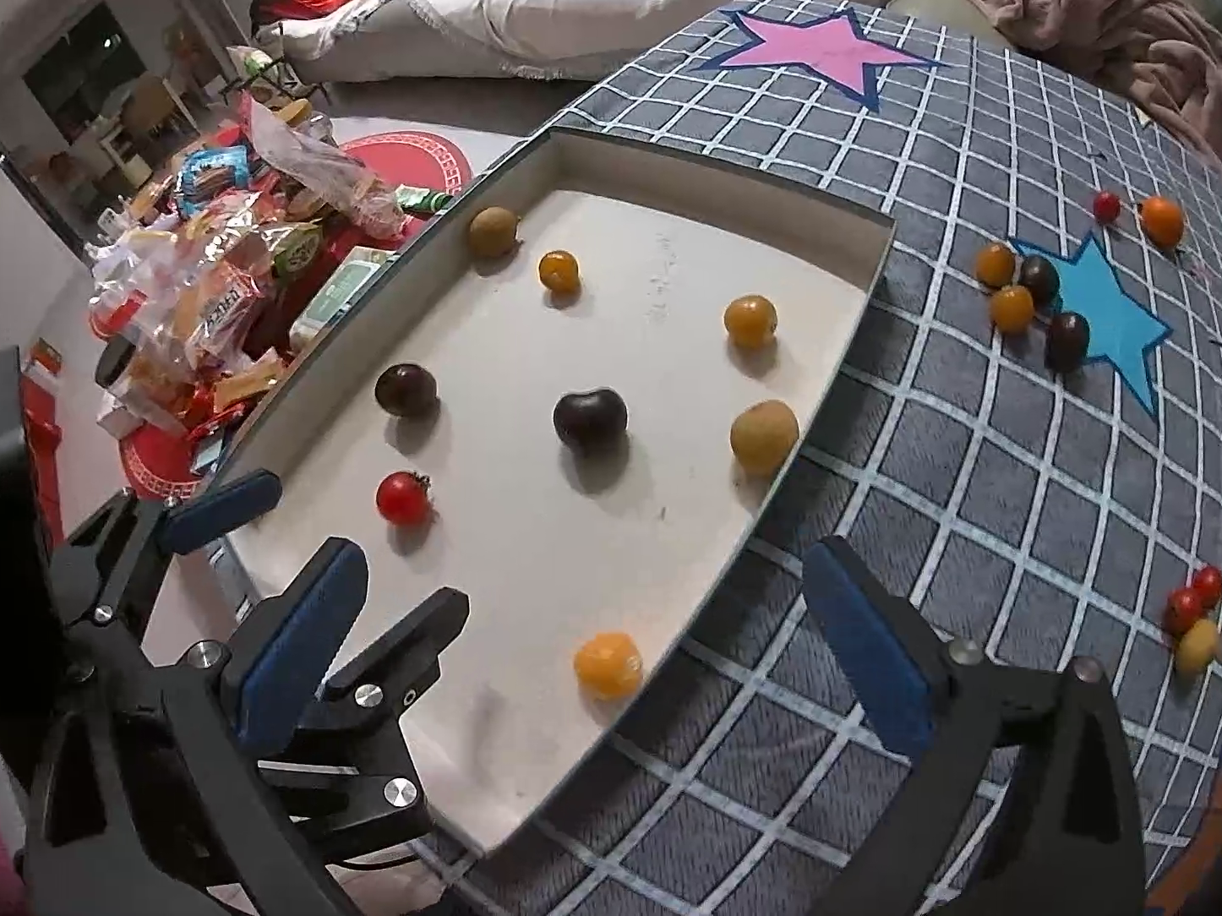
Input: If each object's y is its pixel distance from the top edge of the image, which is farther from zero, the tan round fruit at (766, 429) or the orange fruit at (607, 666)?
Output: The orange fruit.
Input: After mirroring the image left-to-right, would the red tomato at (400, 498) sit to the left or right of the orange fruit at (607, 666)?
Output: Right.
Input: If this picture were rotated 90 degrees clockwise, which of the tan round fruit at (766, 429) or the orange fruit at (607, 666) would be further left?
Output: The orange fruit.
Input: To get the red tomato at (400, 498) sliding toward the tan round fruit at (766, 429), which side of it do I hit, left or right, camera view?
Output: Left.
